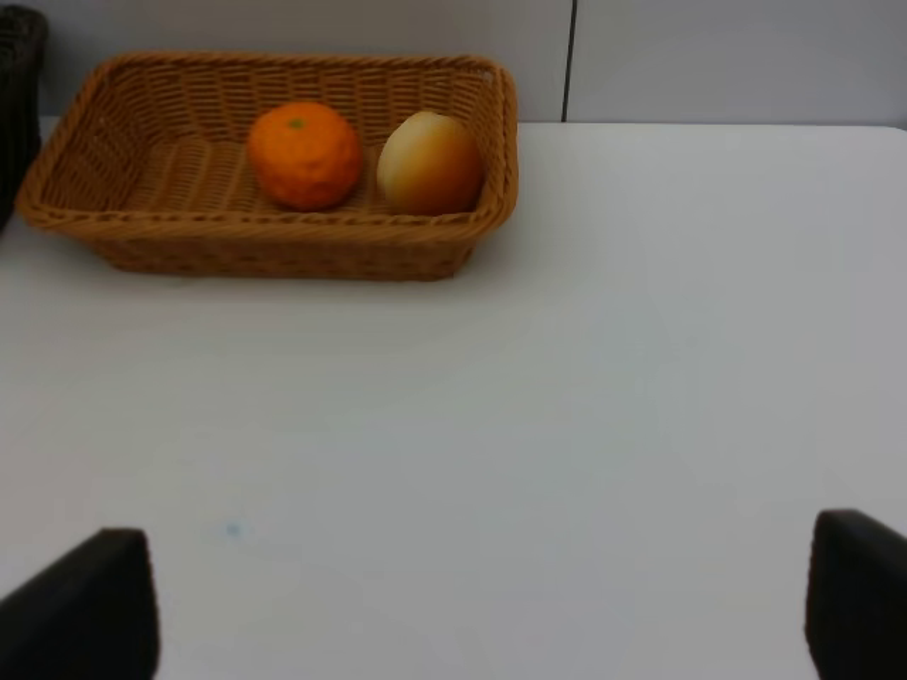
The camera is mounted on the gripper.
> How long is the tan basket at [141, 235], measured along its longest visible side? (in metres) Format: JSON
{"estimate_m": 0.300}
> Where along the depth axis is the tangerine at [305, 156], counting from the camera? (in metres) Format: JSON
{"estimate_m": 0.556}
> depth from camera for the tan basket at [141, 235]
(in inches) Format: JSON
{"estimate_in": 19.5}
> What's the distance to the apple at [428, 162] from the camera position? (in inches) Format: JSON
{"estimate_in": 20.7}
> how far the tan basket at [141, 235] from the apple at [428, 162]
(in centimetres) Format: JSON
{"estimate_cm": 17.4}
